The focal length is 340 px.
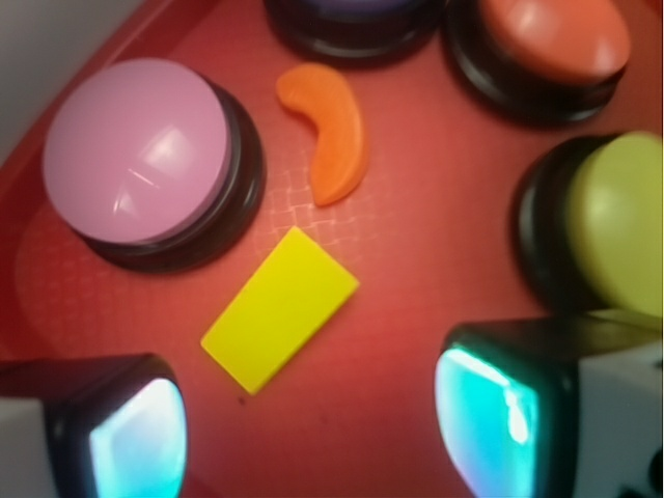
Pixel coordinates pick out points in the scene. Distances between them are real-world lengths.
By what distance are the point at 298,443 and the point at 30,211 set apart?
0.159 m

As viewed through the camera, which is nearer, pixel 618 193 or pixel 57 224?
pixel 618 193

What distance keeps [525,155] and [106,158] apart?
0.563 ft

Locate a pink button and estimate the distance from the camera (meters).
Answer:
(139, 149), 0.117 meters

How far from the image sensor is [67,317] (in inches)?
5.71

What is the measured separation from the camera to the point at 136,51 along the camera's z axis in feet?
0.505

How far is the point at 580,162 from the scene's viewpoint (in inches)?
4.77

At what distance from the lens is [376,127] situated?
0.153m

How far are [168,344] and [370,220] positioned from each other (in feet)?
0.331

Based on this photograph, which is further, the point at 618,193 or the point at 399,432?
the point at 399,432

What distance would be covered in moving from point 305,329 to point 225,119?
0.082 metres

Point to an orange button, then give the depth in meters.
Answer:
[555,36], 0.121 meters

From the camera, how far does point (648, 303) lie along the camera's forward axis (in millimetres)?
107

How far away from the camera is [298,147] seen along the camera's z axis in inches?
5.98

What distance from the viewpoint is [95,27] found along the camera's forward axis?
0.467ft

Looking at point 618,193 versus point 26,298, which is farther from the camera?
point 26,298

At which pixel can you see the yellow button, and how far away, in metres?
[612, 223], 0.110 metres

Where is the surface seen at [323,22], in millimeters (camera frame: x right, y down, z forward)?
(3, -97, 138)

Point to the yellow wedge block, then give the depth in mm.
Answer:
(280, 307), 129 mm

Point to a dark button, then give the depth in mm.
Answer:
(354, 16), 134 mm

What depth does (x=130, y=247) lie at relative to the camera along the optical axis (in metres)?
0.122

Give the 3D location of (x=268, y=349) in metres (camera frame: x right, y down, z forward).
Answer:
(-0.018, 0.037, 0.132)
